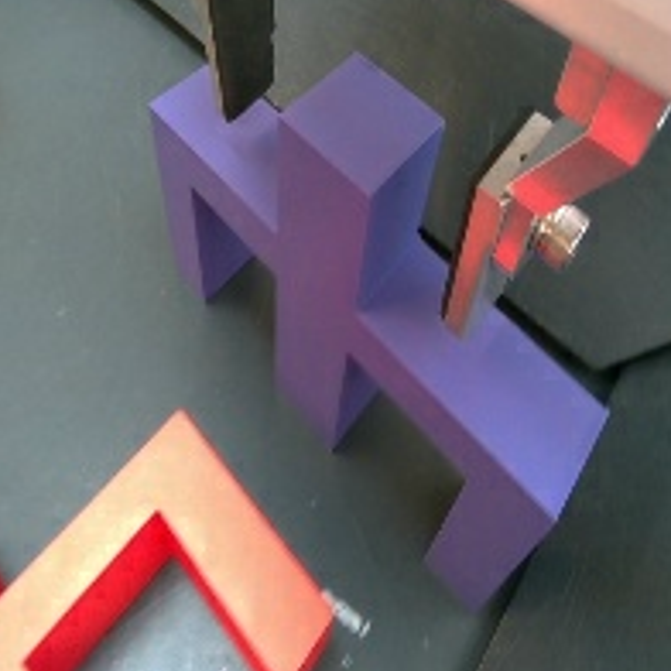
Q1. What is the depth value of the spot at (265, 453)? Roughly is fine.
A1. 20 centimeters

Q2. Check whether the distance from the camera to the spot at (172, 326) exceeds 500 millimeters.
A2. no

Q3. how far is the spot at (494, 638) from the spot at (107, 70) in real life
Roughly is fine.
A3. 28 centimeters

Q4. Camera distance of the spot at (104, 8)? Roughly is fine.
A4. 31 centimeters

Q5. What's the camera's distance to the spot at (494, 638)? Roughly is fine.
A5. 17 centimeters

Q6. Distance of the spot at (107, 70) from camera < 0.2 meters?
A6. no

